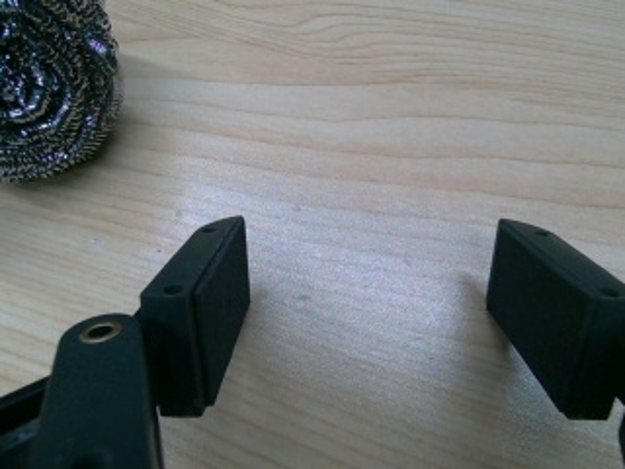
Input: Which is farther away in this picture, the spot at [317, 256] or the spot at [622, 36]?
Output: the spot at [622, 36]
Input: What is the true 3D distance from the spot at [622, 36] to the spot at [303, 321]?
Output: 16 cm
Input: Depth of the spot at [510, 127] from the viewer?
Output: 13 cm
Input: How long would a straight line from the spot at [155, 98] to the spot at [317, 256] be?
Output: 8 cm
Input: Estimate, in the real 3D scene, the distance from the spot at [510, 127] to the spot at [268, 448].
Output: 12 cm
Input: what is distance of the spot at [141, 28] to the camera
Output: 16 cm
